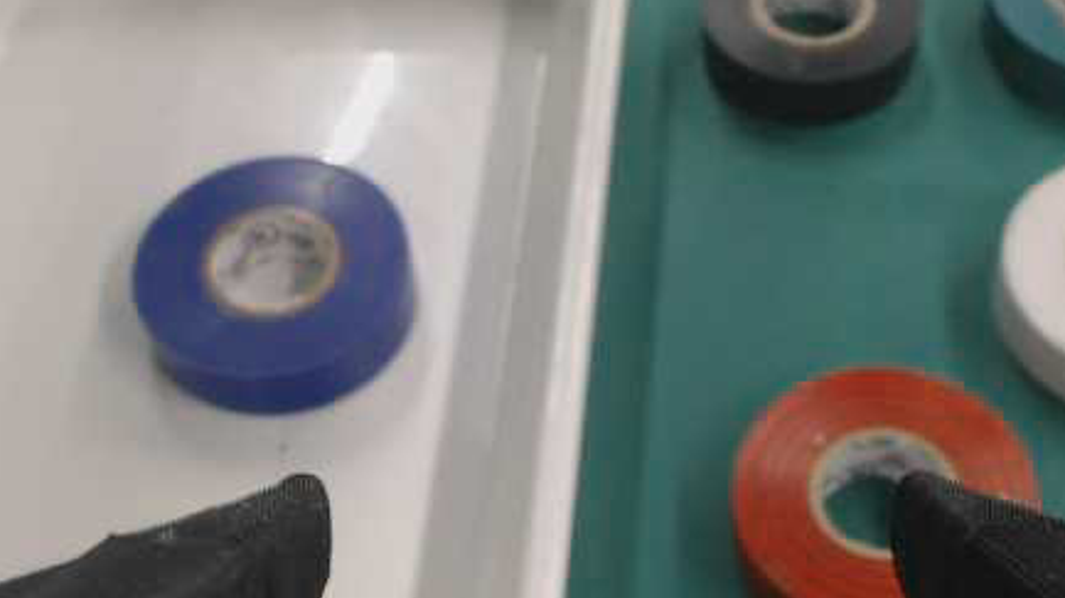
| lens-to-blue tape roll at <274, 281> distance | 436mm |
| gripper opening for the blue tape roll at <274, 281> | 72mm |
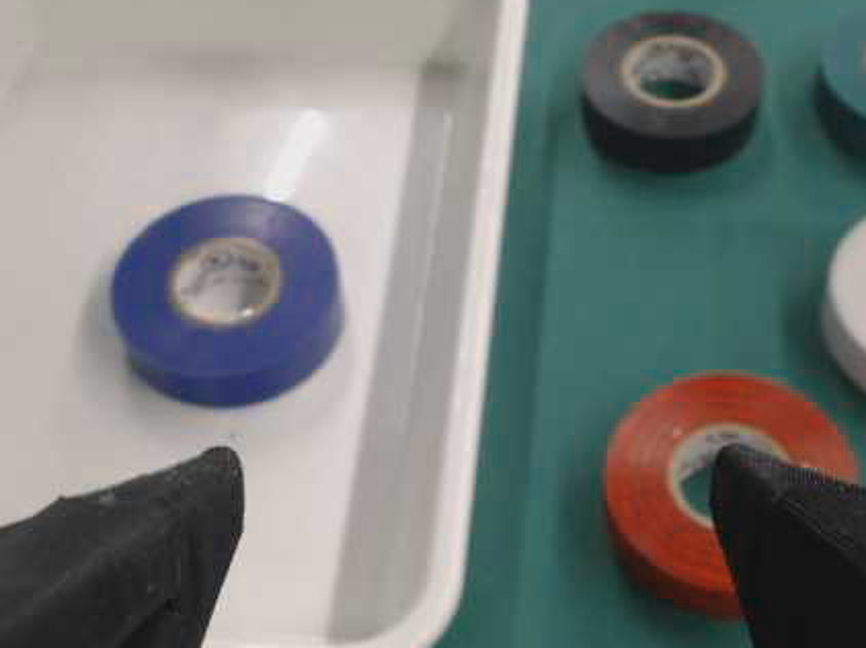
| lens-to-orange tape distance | 392mm |
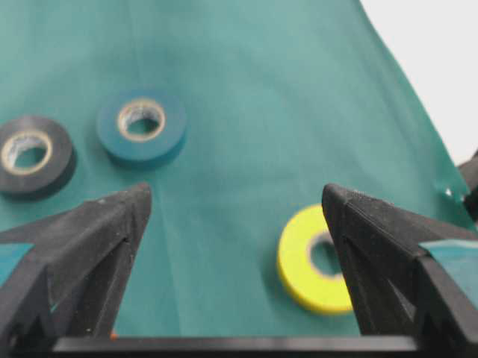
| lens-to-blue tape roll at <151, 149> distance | 376mm |
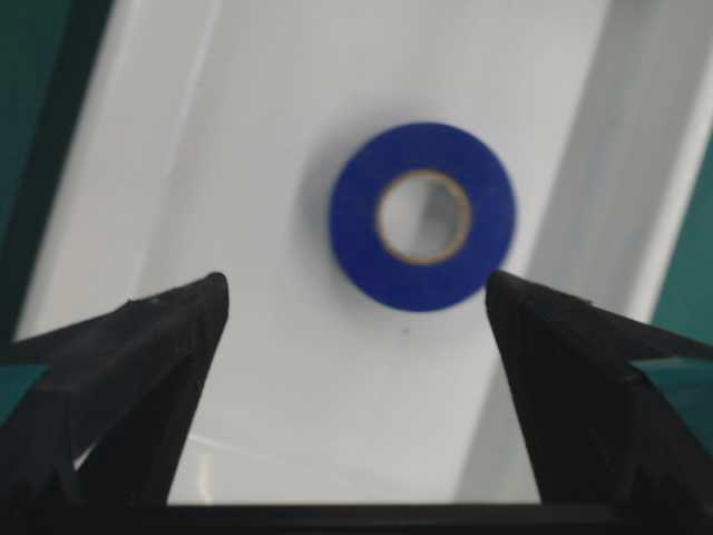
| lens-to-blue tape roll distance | 277mm |
